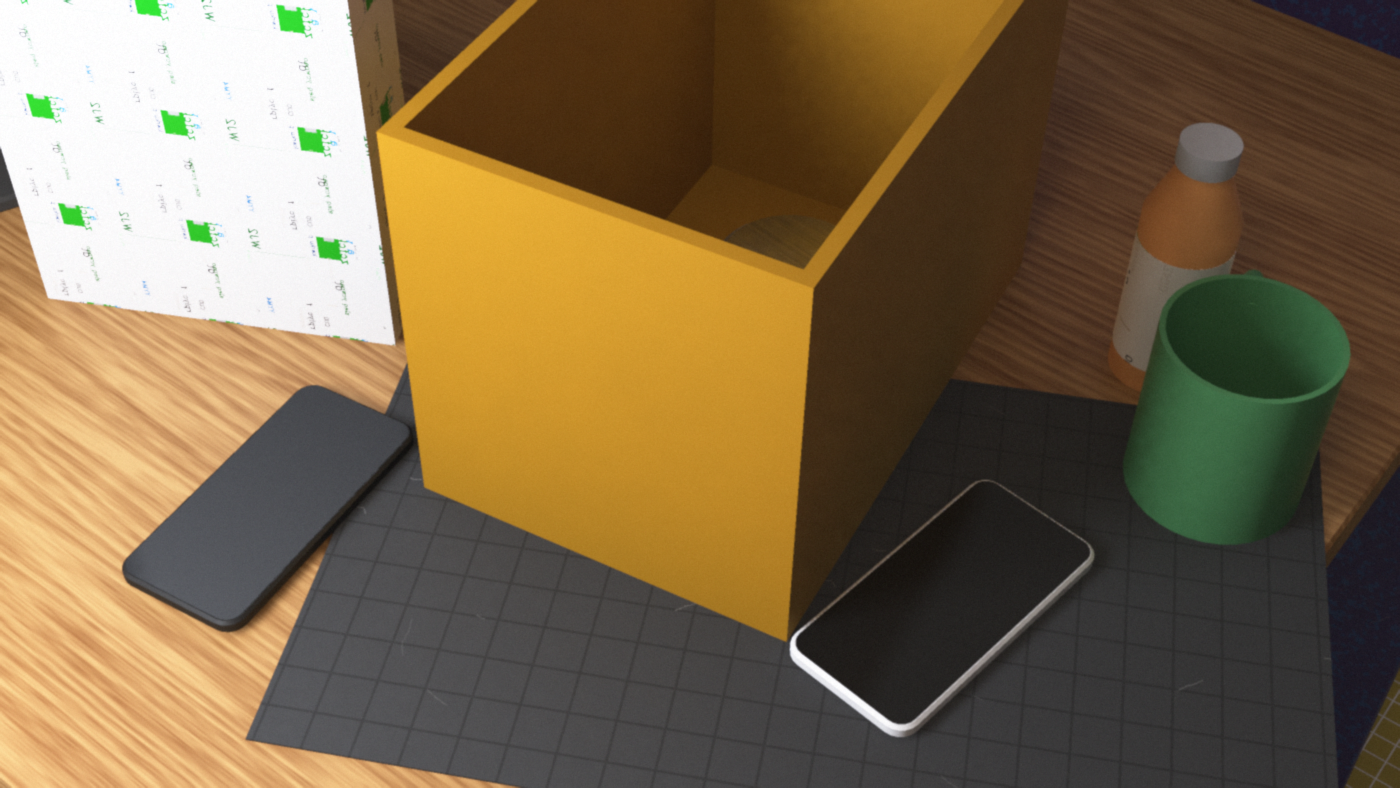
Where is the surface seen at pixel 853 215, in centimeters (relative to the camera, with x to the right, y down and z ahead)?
(6.1, -7.1, 74.7)

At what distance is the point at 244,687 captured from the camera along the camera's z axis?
852 mm

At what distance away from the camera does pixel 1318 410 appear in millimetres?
862

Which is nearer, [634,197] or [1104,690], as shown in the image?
[1104,690]

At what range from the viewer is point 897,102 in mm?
1019

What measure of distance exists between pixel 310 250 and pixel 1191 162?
441 mm

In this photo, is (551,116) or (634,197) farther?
(634,197)

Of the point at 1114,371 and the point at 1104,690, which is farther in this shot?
the point at 1114,371

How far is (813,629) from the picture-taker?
86.8 cm

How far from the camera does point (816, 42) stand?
1019 millimetres

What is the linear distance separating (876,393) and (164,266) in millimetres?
393

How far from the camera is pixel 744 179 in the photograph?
43.54 inches

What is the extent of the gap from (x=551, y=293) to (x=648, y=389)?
5.8 centimetres

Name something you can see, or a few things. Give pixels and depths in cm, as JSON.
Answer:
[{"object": "mug", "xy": [1224, 438], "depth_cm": 86.9}, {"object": "phone", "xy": [267, 508], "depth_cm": 91.5}]

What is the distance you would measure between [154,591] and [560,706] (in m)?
0.20

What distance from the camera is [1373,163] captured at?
1131 millimetres

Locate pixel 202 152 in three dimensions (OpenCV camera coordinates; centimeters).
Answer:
(-24.6, -12.0, 93.6)

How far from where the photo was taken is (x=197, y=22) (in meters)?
0.88
